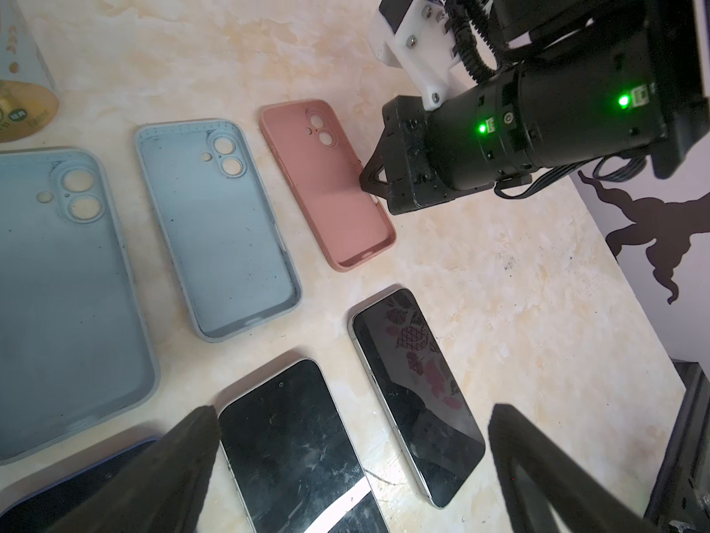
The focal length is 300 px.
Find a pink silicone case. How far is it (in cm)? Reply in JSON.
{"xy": [327, 184], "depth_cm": 27.3}
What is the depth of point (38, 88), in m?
0.166
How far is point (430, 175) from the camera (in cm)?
19.8
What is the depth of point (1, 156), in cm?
16.8
